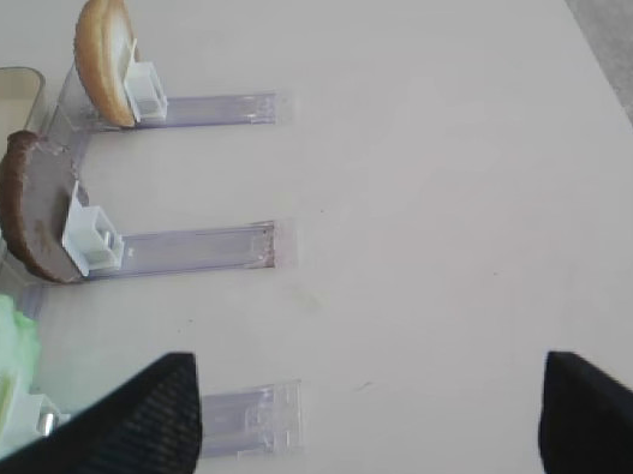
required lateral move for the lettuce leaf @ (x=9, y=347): left
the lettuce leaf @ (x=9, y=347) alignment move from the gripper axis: 179 mm to the left, 76 mm down
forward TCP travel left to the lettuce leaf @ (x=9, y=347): 156 mm
